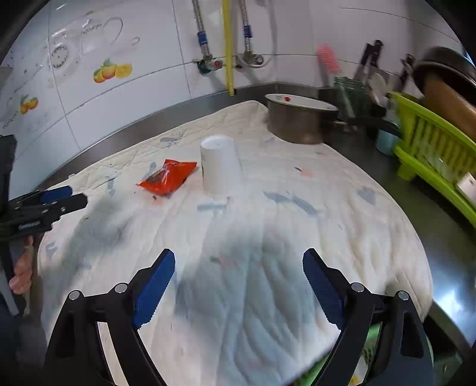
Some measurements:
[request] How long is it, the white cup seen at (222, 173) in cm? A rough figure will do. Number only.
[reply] 10
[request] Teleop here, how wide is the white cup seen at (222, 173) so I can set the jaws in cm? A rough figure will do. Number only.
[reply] 6
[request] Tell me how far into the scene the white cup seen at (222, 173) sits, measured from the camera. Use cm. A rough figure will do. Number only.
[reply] 27
